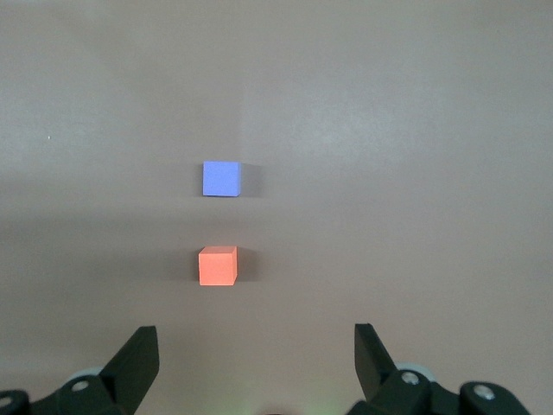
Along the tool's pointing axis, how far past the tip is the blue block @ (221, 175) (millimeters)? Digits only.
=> 436
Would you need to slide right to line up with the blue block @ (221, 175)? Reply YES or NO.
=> NO
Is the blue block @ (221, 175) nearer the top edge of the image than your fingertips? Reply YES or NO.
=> YES
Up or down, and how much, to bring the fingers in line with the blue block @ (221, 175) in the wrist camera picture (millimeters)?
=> 69 up
